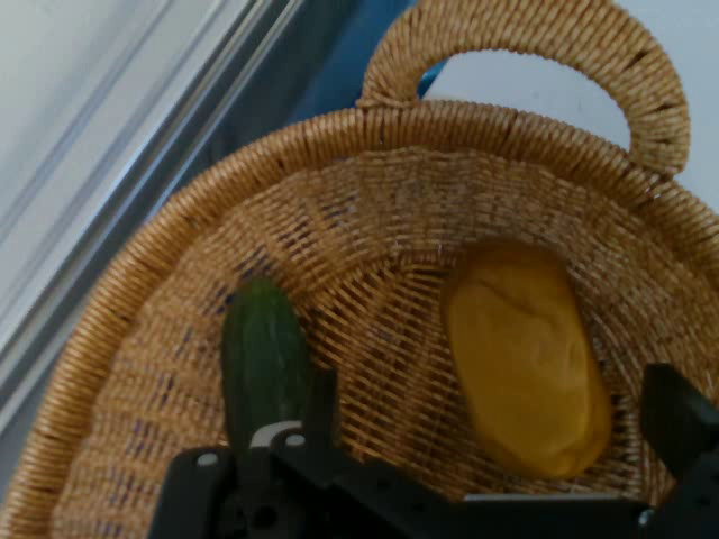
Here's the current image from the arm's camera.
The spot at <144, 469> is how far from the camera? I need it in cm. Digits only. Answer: 29.2
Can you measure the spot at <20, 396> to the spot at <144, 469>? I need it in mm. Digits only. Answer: 135
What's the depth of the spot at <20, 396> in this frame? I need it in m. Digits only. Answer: 0.384
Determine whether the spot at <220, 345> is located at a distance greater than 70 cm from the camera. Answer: No.
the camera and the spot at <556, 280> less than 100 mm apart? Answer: No.
